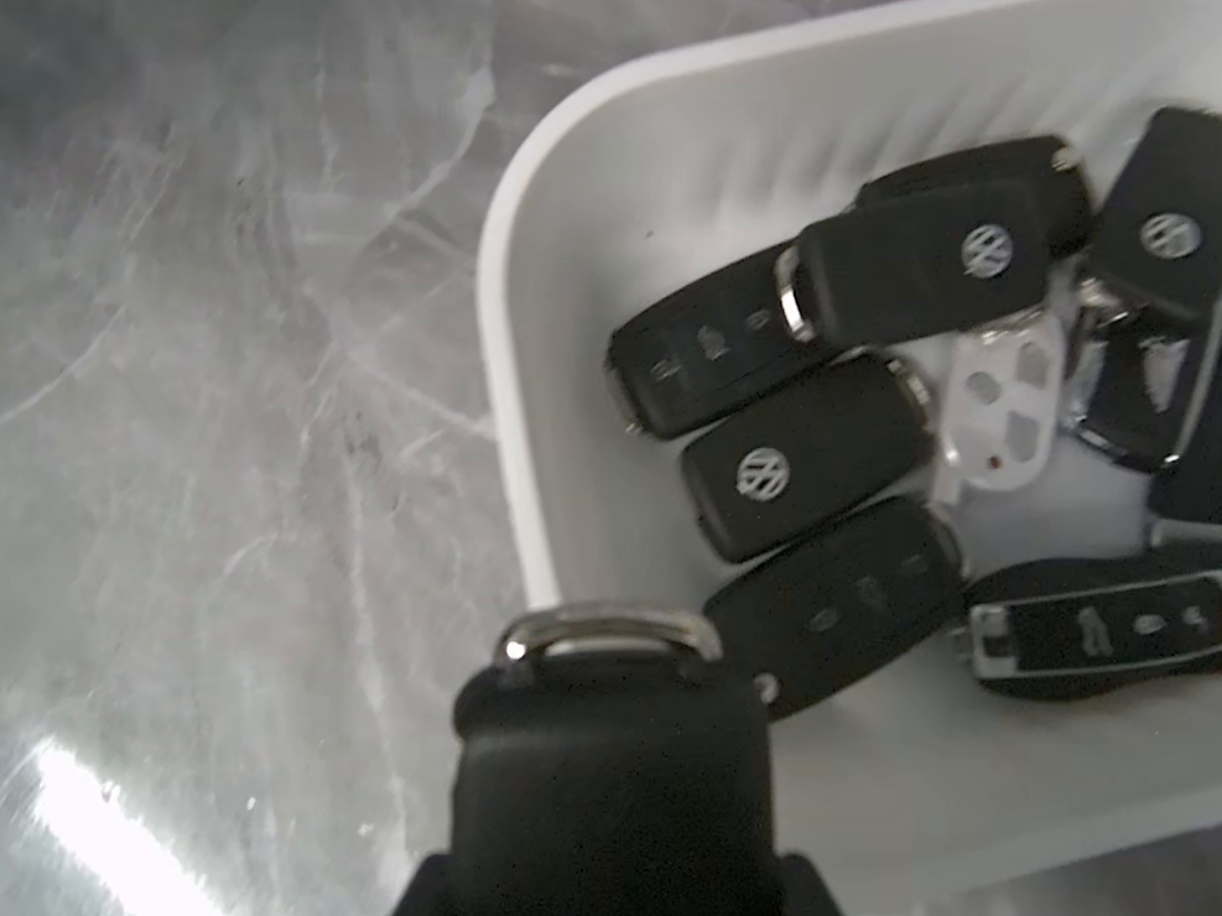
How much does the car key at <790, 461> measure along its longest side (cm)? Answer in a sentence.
A ruler laid along the car key at <790, 461> would read about 6.7 centimetres.

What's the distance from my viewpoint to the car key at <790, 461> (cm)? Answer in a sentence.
The photo places the car key at <790, 461> at a depth of 21.1 centimetres.

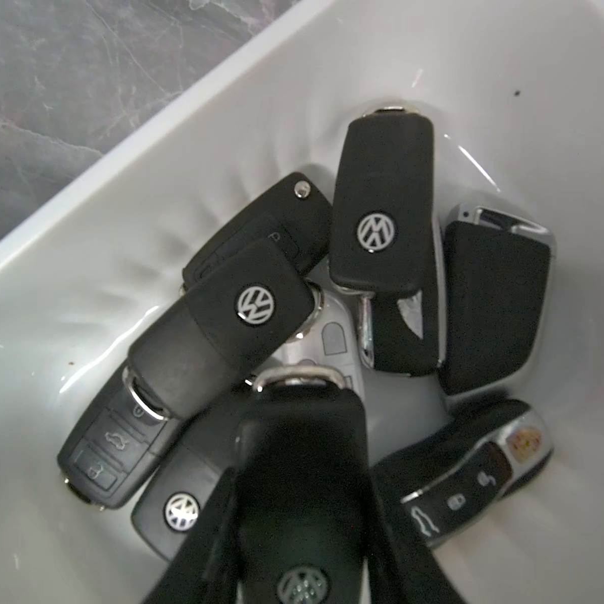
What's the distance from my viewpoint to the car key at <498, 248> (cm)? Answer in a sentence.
The photo places the car key at <498, 248> at a depth of 12.8 centimetres.

